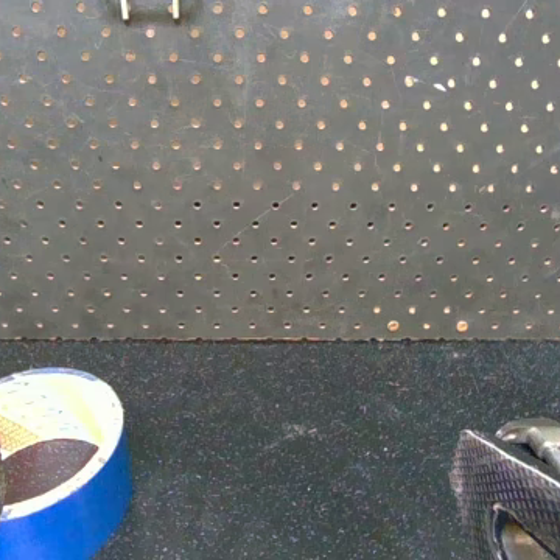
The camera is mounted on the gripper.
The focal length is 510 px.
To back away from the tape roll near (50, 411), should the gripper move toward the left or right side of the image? right
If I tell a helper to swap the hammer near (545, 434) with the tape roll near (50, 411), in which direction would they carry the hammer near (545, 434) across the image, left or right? left
